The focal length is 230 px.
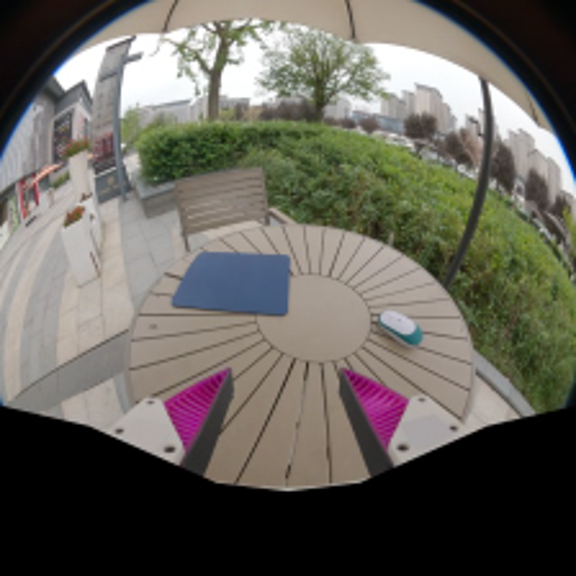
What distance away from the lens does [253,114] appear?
4.068 metres

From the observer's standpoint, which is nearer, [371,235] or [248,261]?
[248,261]

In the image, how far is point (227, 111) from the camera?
3.710 meters

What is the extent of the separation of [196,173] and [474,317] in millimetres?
3637

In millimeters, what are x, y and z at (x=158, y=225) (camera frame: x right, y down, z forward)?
(-1535, -733, 2263)

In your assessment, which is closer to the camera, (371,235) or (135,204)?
(371,235)

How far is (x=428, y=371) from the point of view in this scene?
349mm

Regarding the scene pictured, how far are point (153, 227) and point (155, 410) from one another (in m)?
2.714

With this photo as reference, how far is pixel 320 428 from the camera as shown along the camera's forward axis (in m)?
0.282

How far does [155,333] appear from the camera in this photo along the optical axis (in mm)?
386

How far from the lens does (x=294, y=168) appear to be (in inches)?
90.67

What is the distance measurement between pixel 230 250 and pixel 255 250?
0.074 meters

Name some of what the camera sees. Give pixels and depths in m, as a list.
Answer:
- wooden chair (222, 201): 1.039 m
- small light blue-and-white mouse (399, 327): 0.400 m
- dark blue mouse mat (235, 281): 0.509 m
- round slatted wooden table (297, 361): 0.370 m

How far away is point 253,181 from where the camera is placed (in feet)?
3.556

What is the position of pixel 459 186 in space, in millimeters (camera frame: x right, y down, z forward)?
(2186, -1290, 2010)

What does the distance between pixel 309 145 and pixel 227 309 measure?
3.009m

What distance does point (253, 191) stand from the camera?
1098mm

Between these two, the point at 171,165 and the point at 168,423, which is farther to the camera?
the point at 171,165
